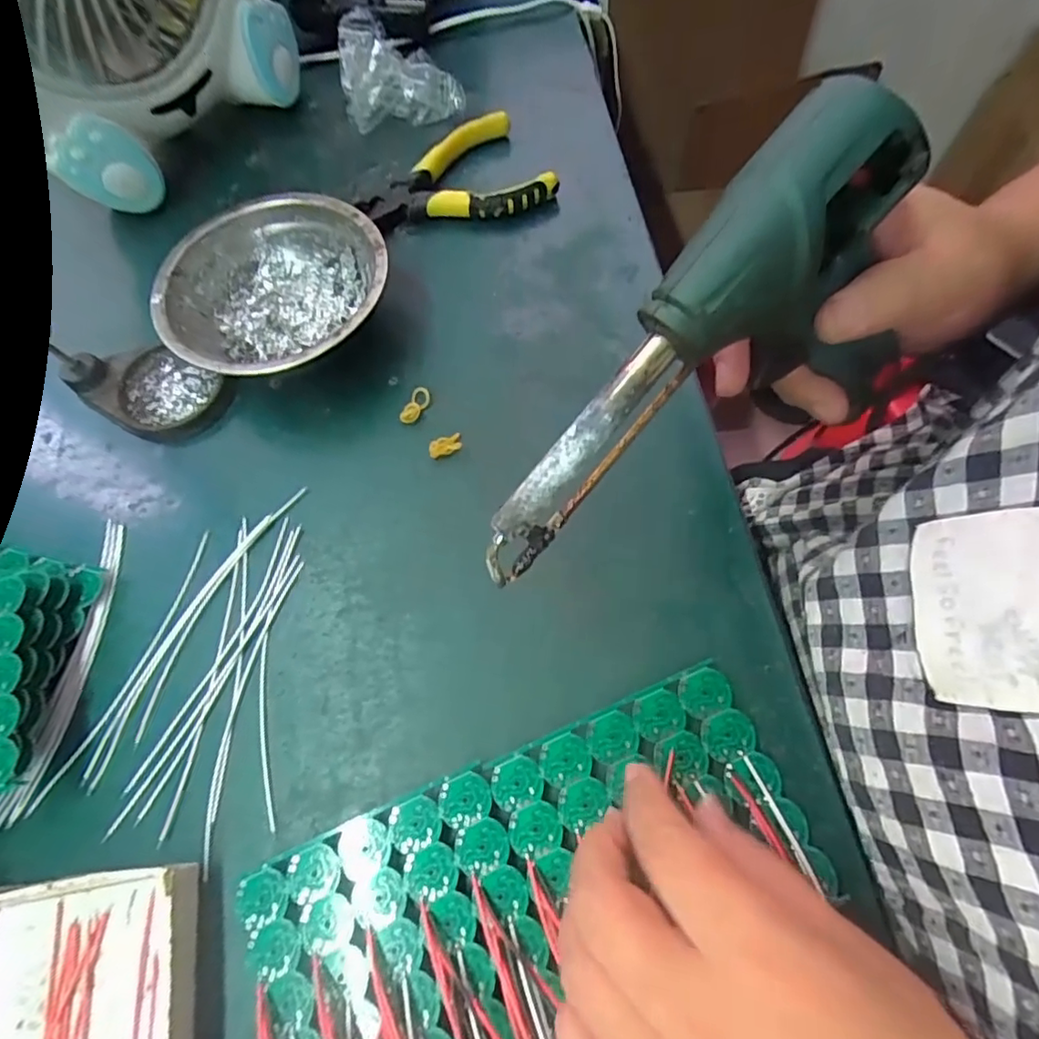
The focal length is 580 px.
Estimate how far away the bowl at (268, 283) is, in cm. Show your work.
Opposite edges: (152, 285), (385, 283)
Physical span ≈ 13.4 cm
Apparent span = √((385 - 152)² + (285 - 283)²) = 233 px
Distance = focal length · physical span / apparent span = 580 · 13.4 / 233 = 33.4 cm
